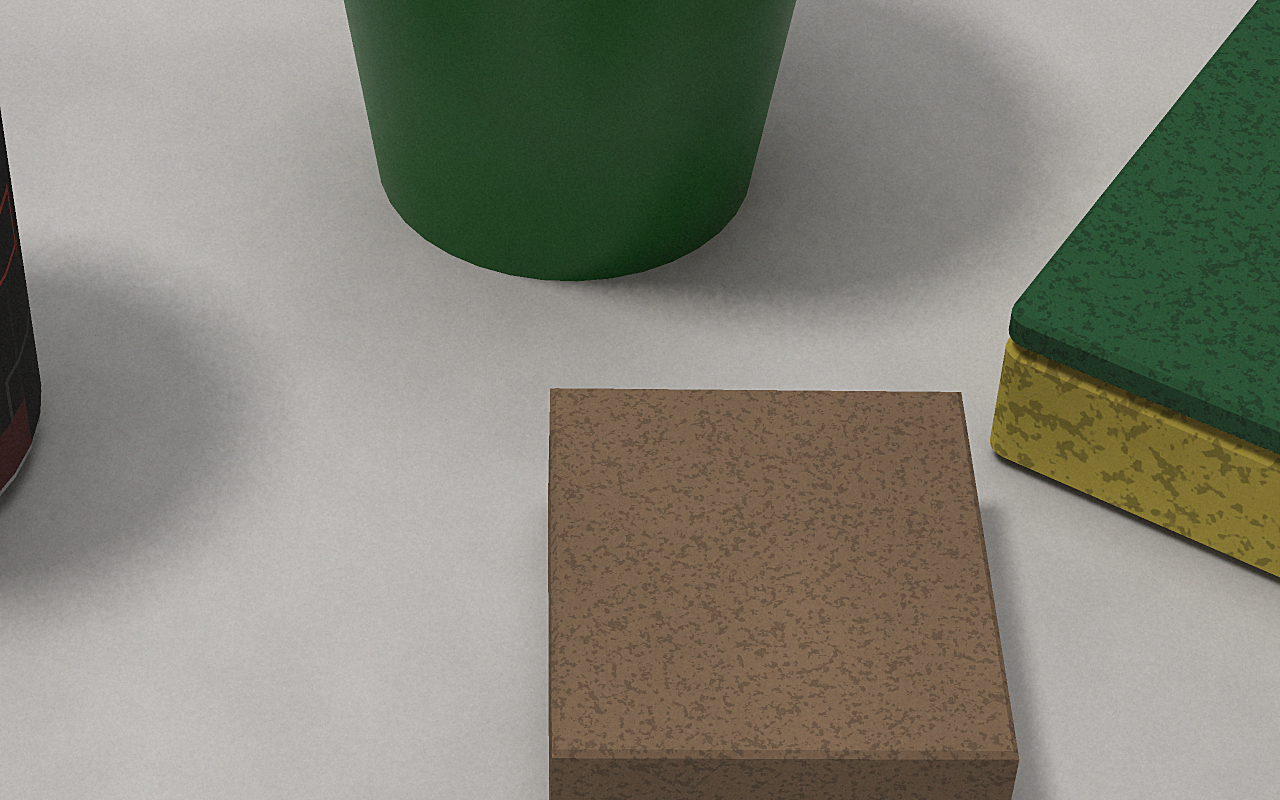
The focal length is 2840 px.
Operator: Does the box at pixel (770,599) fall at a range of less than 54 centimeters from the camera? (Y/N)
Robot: Y
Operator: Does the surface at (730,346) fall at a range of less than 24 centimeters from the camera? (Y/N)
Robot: N
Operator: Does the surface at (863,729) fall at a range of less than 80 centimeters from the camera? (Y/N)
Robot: Y
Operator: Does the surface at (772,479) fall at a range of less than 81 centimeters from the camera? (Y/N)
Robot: Y
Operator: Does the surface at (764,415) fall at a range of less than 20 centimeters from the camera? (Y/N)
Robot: N
